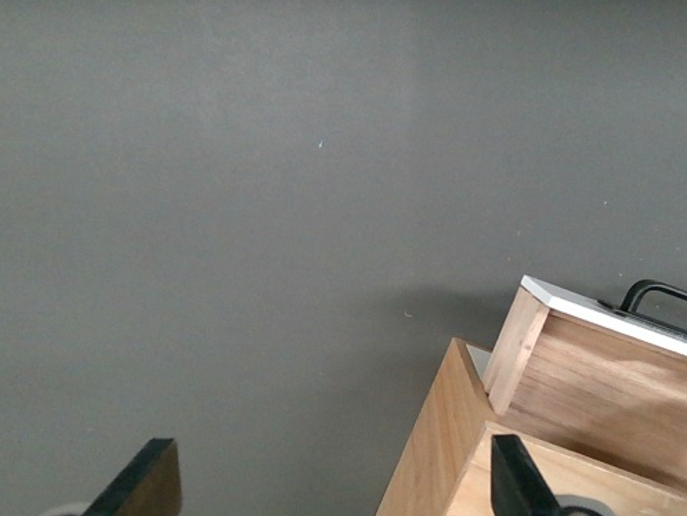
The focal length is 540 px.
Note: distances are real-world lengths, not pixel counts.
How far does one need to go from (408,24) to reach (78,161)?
372mm

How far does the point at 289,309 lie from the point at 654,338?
356mm

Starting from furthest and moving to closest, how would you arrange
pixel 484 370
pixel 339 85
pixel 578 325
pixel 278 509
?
pixel 278 509 > pixel 339 85 > pixel 484 370 > pixel 578 325

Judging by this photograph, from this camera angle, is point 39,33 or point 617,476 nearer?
point 617,476

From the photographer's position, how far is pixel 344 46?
53.7 centimetres

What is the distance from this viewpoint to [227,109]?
55.8 centimetres

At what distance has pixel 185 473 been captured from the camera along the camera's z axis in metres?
0.636

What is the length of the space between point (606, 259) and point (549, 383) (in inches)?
6.73

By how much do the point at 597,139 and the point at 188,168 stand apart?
0.422 m

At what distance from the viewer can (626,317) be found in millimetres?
400

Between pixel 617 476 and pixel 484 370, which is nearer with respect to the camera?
pixel 617 476

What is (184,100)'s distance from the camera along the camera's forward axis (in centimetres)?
56.1

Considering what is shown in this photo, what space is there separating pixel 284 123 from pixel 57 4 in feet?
0.841

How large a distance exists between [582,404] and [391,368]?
0.206 m

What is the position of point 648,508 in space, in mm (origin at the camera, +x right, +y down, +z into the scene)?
(222, 182, 371)

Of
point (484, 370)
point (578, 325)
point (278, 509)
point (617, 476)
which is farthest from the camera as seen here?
point (278, 509)

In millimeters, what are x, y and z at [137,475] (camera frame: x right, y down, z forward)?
(-49, 52, 129)

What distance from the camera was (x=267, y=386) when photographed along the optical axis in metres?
0.607

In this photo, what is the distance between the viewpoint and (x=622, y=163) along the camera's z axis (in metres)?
0.531

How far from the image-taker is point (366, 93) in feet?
1.780

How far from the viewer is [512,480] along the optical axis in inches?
4.86

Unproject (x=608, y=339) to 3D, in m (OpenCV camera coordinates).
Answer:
(0.229, 0.070, 0.449)
